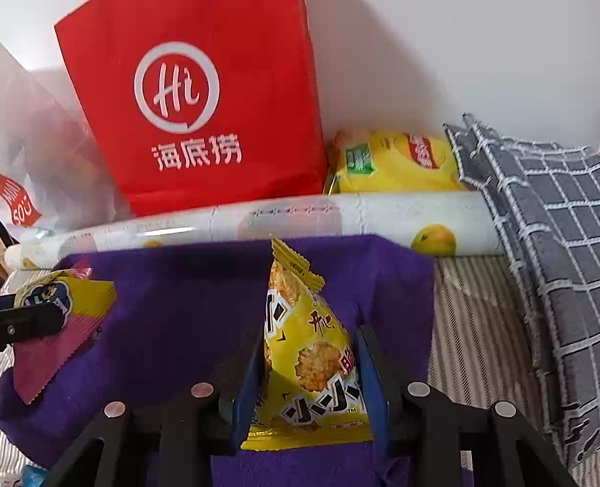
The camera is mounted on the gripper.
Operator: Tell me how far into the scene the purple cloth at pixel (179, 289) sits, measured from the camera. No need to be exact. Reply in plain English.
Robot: The purple cloth at pixel (179, 289) sits about 246 millimetres away.
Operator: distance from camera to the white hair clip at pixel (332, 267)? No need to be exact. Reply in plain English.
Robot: This photo doesn't show any white hair clip.
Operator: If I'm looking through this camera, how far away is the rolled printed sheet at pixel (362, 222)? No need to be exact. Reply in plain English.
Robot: The rolled printed sheet at pixel (362, 222) sits about 230 millimetres away.
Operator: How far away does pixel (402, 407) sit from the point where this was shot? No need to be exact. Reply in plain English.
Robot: That's 71 millimetres.
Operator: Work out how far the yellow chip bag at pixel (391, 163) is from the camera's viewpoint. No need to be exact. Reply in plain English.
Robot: Around 280 millimetres.
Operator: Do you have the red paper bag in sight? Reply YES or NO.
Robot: YES.
